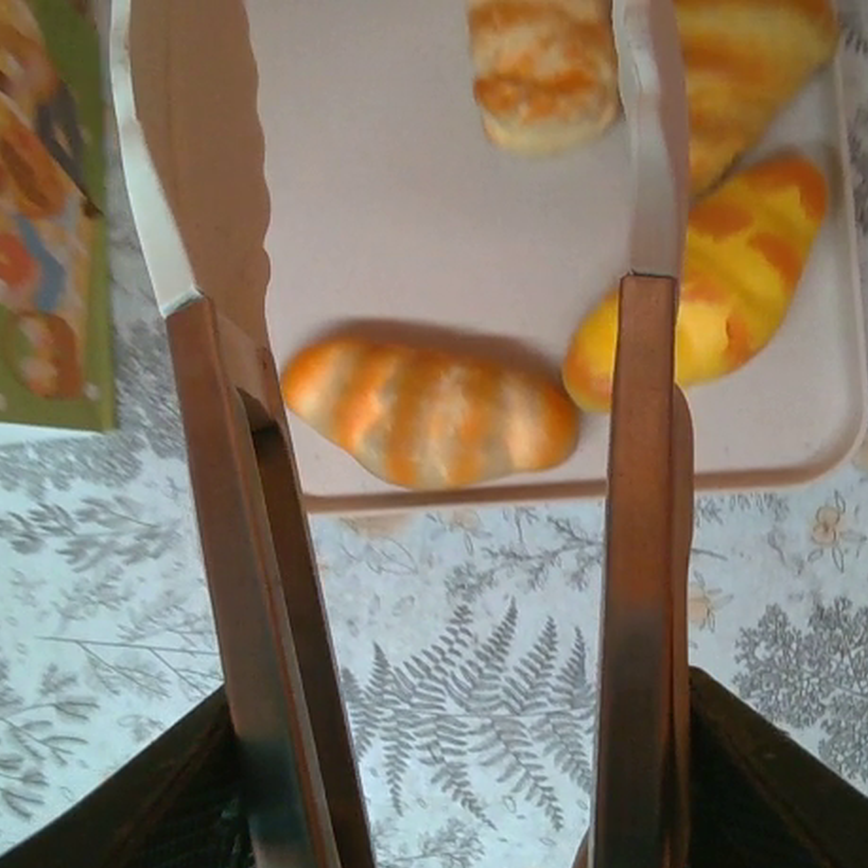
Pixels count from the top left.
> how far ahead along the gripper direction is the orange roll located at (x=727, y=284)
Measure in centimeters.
20.5 centimeters
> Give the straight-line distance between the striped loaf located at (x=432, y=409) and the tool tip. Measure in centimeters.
20.8 centimeters
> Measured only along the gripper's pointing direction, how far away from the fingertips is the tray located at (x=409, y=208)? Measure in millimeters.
284 millimeters
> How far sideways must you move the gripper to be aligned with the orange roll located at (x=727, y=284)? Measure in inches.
4.0 inches right
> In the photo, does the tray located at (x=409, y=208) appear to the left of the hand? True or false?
true
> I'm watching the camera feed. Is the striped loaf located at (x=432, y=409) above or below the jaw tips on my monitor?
above
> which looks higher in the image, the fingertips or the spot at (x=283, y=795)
the fingertips
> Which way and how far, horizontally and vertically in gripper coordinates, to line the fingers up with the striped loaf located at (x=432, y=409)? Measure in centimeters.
1.0 centimeters left, 4.4 centimeters down
